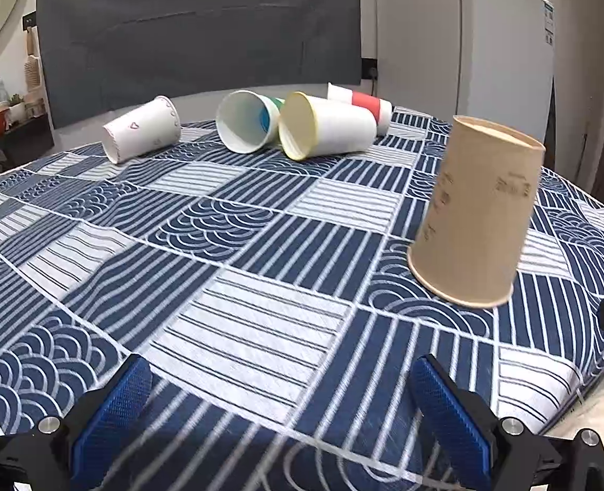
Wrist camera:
- camera-to-tan paper cup @ (478, 211) distance: 0.135m
- the fridge @ (460, 45) depth estimate: 0.700m
- the spot at pixel (444, 211) camera range: 0.151m
- the blue patterned tablecloth @ (197, 261) range from camera: 0.184m
- estimated 3D distance, the fridge @ (460, 45) to the spot at pixel (489, 428): 0.964m
- nearer of the spot at pixel (489, 428) and the spot at pixel (54, 152): the spot at pixel (489, 428)
- the spot at pixel (446, 158) distance to camera: 0.147m
